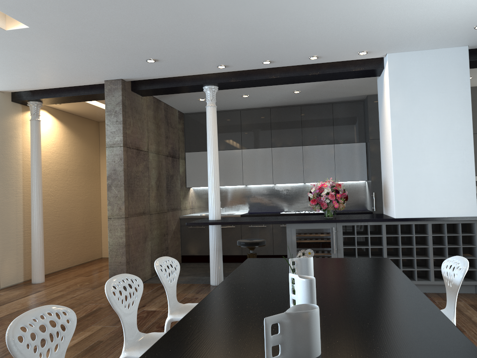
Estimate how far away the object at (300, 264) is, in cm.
246.9
